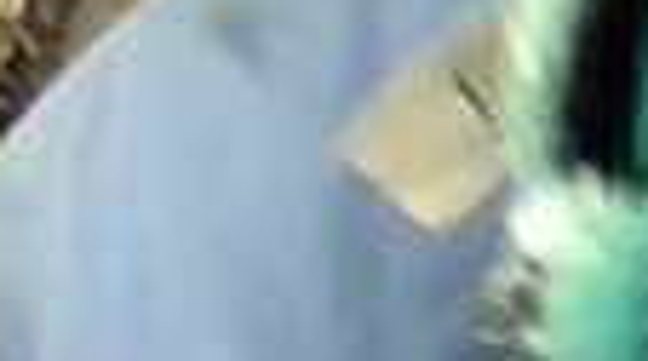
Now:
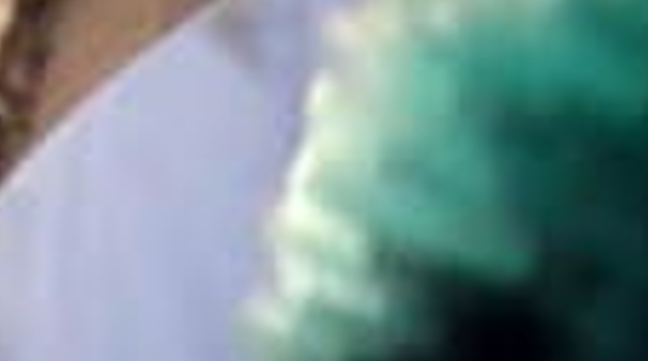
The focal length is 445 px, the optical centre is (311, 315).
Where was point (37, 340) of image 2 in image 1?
[51, 295]
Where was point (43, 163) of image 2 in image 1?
[62, 104]
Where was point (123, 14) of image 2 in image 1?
out of view
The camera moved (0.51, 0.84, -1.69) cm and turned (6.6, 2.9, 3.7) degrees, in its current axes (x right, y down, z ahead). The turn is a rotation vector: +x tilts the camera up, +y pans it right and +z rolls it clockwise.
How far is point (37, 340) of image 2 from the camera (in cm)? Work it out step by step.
Match in image 1: (51, 295)
Lens distortion: too large to triangulate
Depth ≈ 21.9 cm
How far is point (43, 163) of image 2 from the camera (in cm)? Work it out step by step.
Match in image 1: (62, 104)
Lens distortion: too large to triangulate
Depth ≈ 23.1 cm
